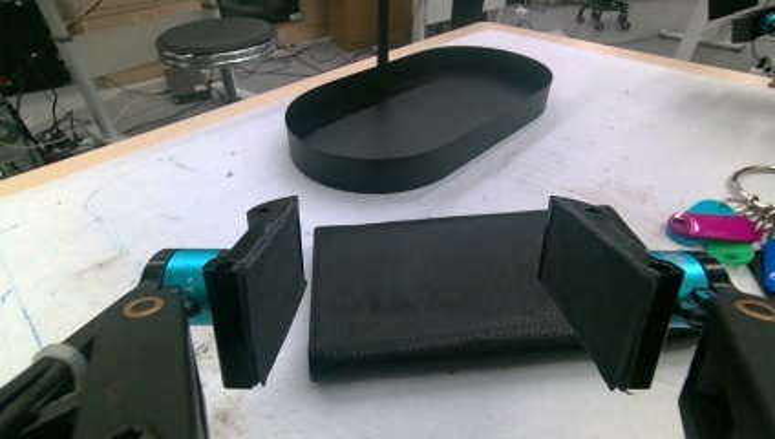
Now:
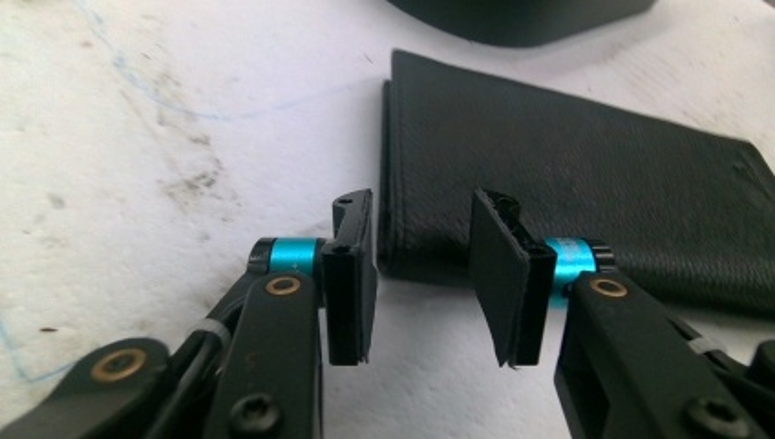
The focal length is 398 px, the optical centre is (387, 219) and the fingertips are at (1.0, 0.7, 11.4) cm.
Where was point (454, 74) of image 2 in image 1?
[359, 231]
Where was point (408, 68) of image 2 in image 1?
[324, 239]
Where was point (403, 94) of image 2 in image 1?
[320, 258]
